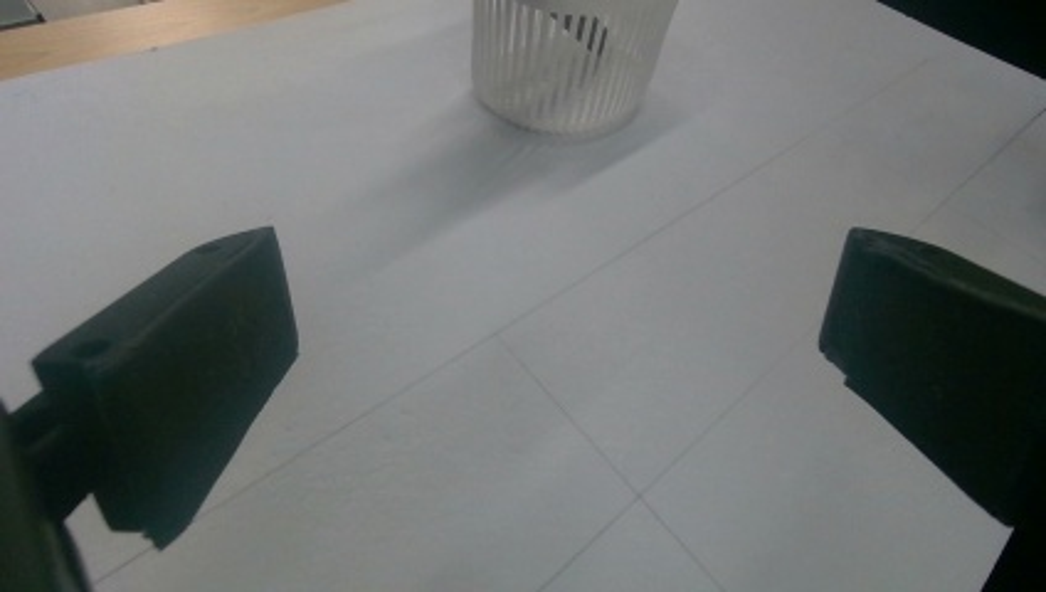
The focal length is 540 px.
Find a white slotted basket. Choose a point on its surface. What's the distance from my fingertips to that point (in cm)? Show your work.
Where the fingertips would meet: pixel (546, 273), depth ≈ 10.8 cm
White slotted basket: pixel (563, 53), depth ≈ 28.6 cm
Forward = object depth - fingertip depth = 28.6 - 10.8 = 17.8 cm
Right of the fingertips ≈ 1.7 cm
Down from the fingertips ≈ -12.6 cm
Total distance = √(forward² + right² + down²) = √(17.8² + 1.7² + (-12.6)²) = 21.9 cm
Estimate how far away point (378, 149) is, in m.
0.31
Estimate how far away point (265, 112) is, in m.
0.32
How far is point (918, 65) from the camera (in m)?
0.46
